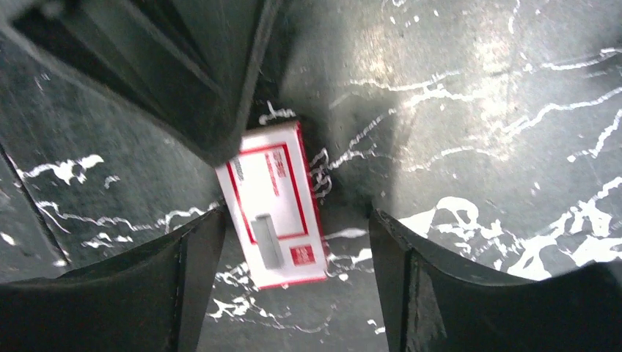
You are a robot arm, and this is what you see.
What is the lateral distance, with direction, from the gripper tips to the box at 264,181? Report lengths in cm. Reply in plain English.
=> I'd say 1.2 cm to the left.
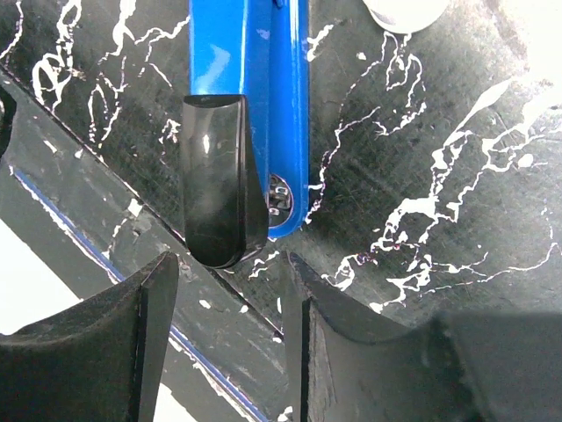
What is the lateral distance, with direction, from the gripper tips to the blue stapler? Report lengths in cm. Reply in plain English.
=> I'd say 0.8 cm to the right.
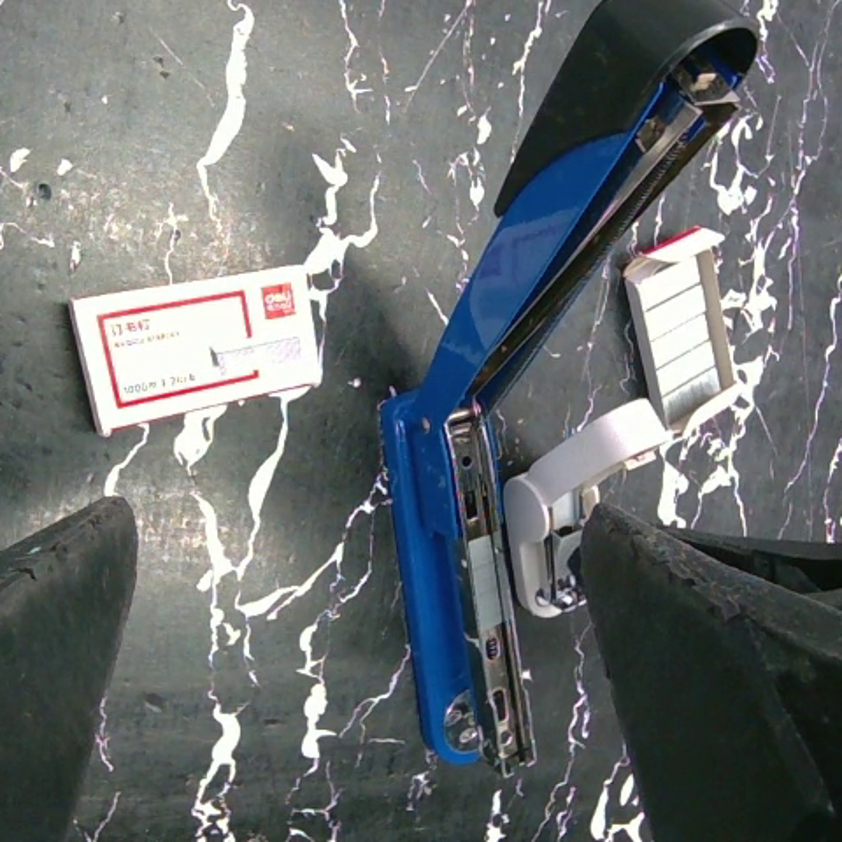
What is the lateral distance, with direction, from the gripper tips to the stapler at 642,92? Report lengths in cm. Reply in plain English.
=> I'd say 5.5 cm to the right.
